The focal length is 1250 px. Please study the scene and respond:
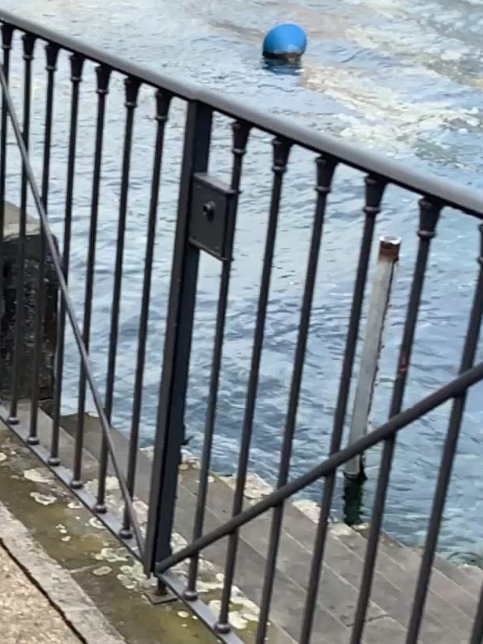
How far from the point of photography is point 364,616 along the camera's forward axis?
2.82 metres

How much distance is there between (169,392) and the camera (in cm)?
234

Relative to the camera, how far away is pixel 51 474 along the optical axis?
2970mm

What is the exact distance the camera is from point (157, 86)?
2238 mm

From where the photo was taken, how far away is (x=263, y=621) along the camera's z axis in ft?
8.27

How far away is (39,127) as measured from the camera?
278cm

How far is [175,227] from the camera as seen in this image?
224 cm
